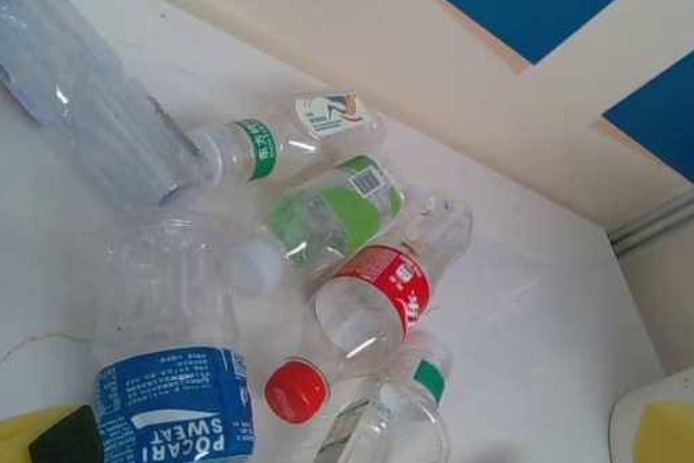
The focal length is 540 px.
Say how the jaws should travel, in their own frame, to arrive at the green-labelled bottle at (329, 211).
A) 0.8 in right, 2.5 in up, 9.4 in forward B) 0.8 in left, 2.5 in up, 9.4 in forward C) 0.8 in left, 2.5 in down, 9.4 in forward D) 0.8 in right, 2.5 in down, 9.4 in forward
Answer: C) 0.8 in left, 2.5 in down, 9.4 in forward
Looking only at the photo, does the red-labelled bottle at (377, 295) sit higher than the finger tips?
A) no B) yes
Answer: B) yes
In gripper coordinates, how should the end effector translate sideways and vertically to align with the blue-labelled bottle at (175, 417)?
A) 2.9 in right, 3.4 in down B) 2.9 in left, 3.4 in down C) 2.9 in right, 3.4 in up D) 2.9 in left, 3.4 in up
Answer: B) 2.9 in left, 3.4 in down
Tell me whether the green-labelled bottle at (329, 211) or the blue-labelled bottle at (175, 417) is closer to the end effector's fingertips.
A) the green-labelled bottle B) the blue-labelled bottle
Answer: B) the blue-labelled bottle
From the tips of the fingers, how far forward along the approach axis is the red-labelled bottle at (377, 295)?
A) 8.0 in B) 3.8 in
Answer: A) 8.0 in
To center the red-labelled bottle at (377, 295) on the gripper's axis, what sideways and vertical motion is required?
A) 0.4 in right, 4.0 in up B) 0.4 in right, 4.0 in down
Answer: B) 0.4 in right, 4.0 in down
